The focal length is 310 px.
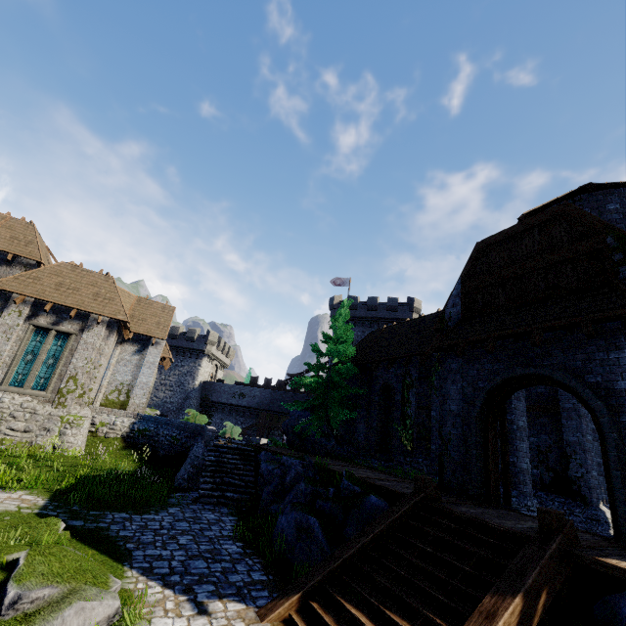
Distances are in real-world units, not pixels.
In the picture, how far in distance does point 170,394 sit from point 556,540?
44008 millimetres

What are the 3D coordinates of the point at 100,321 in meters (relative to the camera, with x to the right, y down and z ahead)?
(-12.94, 0.51, 19.03)

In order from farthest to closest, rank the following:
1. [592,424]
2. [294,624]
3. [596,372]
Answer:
[592,424] → [596,372] → [294,624]

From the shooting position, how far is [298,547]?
26.3 ft

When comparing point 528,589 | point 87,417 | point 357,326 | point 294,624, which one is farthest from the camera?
point 357,326

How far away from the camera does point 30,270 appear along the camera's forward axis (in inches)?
746

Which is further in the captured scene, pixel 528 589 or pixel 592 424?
pixel 592 424

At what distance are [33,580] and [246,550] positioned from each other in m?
4.98

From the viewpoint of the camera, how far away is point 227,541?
8.87 m

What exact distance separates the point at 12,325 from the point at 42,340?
5.19 feet

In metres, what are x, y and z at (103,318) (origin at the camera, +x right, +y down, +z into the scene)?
(-13.08, 0.34, 19.52)

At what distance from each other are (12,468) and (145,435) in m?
6.66

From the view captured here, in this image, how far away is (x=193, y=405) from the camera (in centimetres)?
4141

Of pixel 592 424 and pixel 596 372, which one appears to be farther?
pixel 592 424

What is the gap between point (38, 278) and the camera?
18.9 metres

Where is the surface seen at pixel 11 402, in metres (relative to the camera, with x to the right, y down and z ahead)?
(-15.86, 4.70, 16.45)

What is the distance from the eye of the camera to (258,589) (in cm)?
662

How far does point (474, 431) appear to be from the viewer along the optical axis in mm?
9820

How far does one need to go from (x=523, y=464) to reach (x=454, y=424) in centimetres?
351

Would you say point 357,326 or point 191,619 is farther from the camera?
point 357,326

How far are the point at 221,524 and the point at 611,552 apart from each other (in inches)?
387

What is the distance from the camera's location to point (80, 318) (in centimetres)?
1912

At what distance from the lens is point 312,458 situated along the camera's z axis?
15.1m
